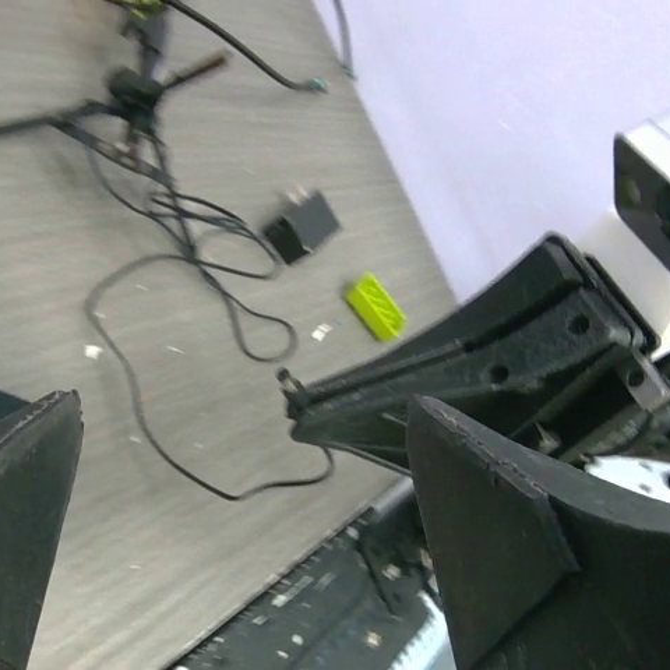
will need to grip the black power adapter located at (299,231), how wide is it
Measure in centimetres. 4.3 centimetres.
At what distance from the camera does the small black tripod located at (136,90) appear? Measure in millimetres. 397 millimetres.
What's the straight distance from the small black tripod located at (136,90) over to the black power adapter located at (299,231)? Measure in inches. 7.7 inches.
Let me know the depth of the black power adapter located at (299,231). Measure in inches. 21.1 inches.
